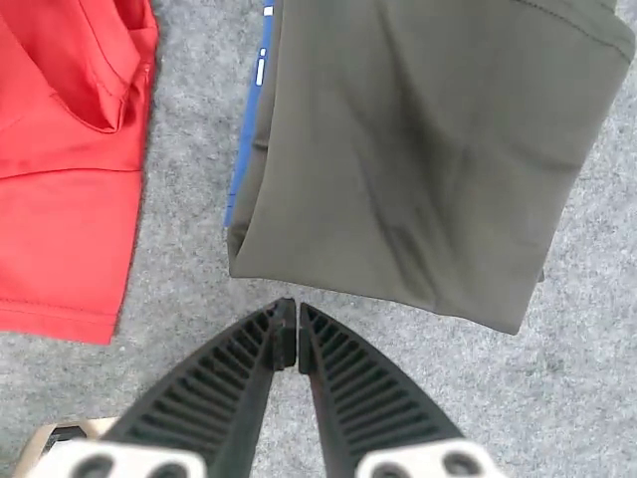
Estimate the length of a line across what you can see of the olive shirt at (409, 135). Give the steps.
Real span: about 14.4 cm
Edge pixels: (258, 104), (579, 170)
Span in the image = sqrt((579 - 258)^2 + (170 - 104)^2) = 328 px
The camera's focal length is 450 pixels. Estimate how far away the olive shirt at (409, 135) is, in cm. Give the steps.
Distance from the camera = focal length * real span / span in the image = 450 * 14.4 / 328 = 19.8 cm
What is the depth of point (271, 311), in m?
0.132
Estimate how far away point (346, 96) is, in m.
0.205
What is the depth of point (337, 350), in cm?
10.9
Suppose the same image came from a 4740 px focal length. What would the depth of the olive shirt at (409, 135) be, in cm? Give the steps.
Distance from the camera = focal length * real span / span in the image = 4740 * 14.4 / 328 = 208.1 cm
